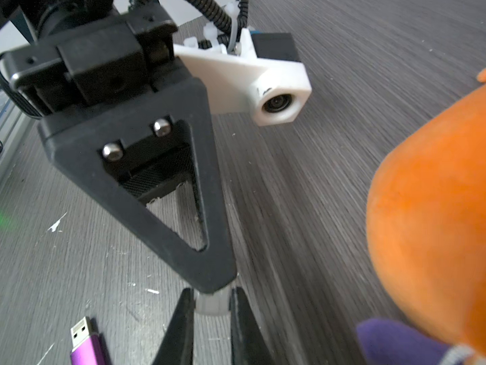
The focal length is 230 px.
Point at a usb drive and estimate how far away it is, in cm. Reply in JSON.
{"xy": [86, 343], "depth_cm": 14.1}
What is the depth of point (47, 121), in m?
0.087
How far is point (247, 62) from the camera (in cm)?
12.2
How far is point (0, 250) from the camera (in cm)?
22.1
